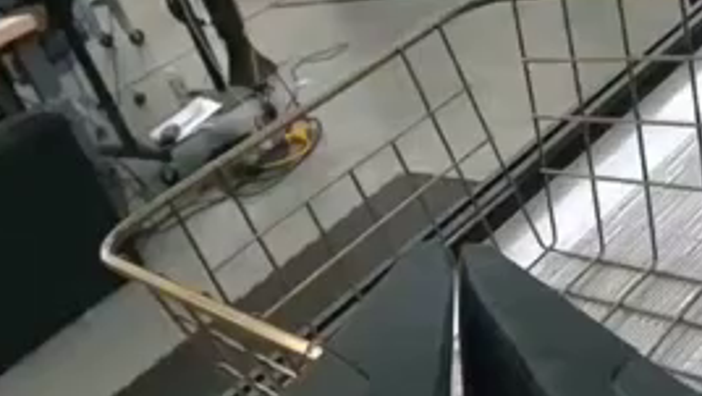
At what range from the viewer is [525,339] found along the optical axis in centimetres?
7.8

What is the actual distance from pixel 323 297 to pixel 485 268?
0.330 m

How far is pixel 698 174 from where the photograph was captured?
366 millimetres

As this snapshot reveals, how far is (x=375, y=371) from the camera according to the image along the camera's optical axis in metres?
0.072

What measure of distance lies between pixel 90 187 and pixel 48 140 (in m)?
0.188

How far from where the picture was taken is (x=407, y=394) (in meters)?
0.068

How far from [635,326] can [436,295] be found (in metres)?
0.242

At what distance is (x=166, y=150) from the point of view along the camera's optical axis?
10.291 ft

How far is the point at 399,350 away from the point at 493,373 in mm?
13

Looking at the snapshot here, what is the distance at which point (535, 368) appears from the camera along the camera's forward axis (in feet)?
0.238

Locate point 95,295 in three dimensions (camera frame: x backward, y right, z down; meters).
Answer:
(-2.612, -0.767, 0.287)

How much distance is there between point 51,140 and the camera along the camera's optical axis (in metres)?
2.450

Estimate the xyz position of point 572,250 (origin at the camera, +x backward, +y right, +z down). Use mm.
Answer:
(-363, 95, 22)

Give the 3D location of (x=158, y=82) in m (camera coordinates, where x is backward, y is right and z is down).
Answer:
(-3.709, -0.837, -0.508)

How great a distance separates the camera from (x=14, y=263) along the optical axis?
246.1cm

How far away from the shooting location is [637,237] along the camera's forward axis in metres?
0.351
